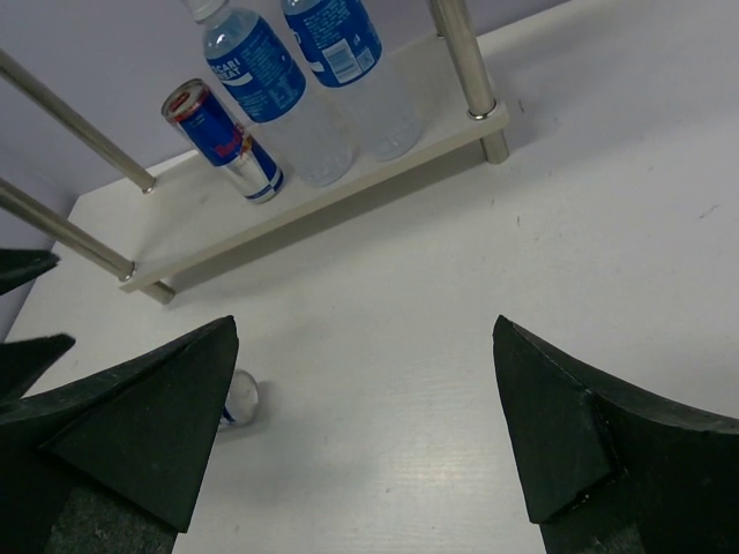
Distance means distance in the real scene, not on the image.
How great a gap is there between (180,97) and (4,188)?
200 mm

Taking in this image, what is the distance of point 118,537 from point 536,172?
0.452 metres

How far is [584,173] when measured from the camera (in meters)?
0.431

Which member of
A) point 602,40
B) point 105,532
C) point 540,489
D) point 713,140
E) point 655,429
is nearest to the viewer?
point 655,429

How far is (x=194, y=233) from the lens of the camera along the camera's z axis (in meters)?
0.543

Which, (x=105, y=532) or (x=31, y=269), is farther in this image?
(x=31, y=269)

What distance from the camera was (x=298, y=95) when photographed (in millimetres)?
408

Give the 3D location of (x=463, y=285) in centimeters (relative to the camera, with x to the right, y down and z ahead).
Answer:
(7.9, 1.0, 42.4)

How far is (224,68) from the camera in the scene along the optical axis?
37.2 cm

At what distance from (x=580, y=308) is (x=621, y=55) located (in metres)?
0.310

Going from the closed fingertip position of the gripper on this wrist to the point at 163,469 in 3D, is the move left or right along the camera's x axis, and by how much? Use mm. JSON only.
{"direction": "left", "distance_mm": 43}

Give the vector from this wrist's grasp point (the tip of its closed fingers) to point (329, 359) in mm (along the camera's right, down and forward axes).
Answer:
(-43, 65, 297)

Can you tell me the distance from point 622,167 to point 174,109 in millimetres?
422

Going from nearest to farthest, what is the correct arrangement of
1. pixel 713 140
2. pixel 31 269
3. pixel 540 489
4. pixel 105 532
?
pixel 105 532 → pixel 540 489 → pixel 31 269 → pixel 713 140

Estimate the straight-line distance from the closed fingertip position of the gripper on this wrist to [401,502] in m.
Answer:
0.256

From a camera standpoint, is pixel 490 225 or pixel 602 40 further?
pixel 602 40

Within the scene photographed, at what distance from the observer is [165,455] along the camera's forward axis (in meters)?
0.101

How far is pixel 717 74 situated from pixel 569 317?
286mm

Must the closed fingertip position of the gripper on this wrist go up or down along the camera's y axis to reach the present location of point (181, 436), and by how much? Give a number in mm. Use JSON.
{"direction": "down", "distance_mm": 21}

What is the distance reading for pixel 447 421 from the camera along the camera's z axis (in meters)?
0.366

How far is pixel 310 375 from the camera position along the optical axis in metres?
0.446

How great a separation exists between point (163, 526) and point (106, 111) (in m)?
0.826

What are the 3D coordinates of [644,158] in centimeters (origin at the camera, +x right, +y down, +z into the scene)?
(24.4, -10.6, 41.2)

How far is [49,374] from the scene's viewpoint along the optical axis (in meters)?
0.639

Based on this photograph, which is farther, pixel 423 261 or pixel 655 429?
pixel 423 261

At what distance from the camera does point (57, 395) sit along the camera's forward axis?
8.4 cm

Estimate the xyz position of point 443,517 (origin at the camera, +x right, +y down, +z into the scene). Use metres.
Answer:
(0.048, 0.179, 0.332)
